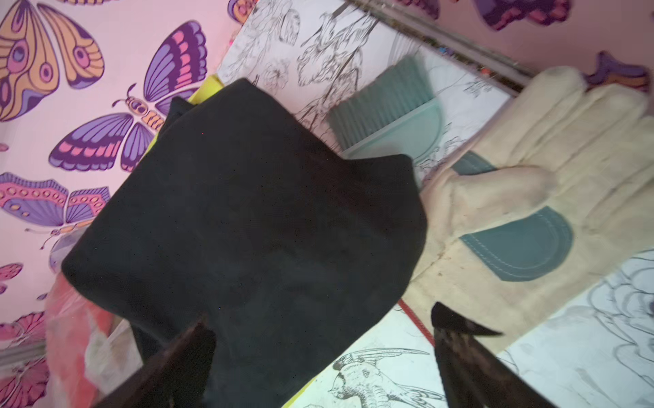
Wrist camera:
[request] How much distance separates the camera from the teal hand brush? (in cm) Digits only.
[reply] 26.8
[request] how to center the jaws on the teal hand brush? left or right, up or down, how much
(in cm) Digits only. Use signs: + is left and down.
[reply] [-7.7, -4.5]
